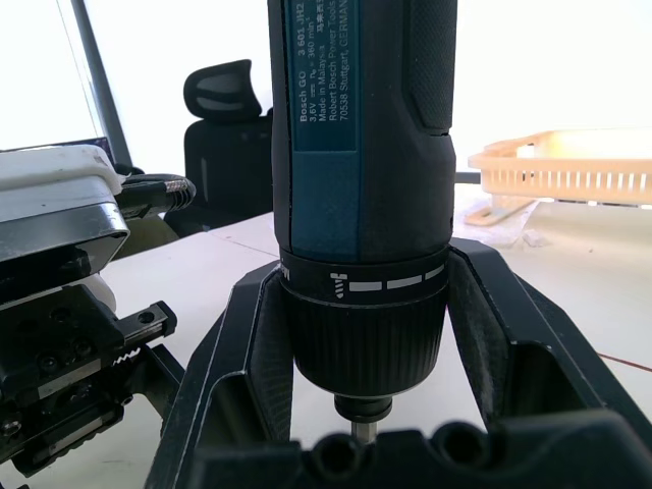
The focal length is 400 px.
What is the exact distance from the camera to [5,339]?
0.373 feet

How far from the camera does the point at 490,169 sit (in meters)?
0.50

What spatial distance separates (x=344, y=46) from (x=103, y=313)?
0.12 meters

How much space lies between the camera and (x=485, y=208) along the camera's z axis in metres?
0.54

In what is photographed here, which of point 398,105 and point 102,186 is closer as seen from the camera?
point 398,105

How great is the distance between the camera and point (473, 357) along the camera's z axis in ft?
0.24

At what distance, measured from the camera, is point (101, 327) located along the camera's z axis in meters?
0.13

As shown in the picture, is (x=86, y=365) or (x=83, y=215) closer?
(x=83, y=215)

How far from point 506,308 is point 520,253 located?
41.7 cm

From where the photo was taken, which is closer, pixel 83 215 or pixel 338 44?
pixel 338 44

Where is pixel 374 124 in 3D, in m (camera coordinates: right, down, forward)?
(0.008, -0.020, 0.066)

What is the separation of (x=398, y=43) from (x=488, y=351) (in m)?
0.05

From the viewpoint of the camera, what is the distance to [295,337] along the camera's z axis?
87 millimetres

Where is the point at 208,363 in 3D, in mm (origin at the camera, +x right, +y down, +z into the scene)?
(-19, 19, 63)

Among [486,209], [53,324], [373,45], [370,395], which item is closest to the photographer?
[373,45]

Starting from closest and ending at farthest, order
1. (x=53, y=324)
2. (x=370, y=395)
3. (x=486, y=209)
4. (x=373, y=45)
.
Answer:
(x=373, y=45) → (x=370, y=395) → (x=53, y=324) → (x=486, y=209)

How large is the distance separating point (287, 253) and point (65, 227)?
0.169ft

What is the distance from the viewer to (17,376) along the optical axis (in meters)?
0.11

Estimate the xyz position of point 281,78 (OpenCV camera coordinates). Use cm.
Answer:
(-0.8, -2.8, 6.9)

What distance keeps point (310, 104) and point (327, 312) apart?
3.8cm

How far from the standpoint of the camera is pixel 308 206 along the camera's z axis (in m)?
0.07

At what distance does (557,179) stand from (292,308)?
456mm

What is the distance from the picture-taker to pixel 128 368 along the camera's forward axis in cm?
14.7
